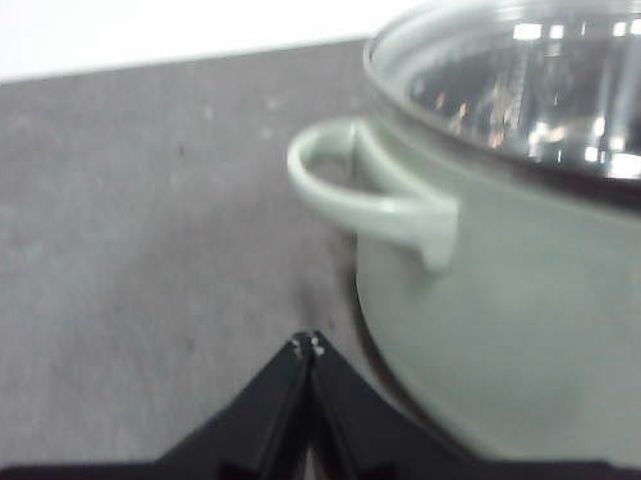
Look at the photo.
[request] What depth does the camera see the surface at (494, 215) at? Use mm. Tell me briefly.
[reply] It's 159 mm away.
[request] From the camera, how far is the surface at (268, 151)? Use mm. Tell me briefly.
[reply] It's 490 mm away.
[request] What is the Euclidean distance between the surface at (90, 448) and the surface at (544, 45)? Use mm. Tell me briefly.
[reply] Roughly 294 mm.
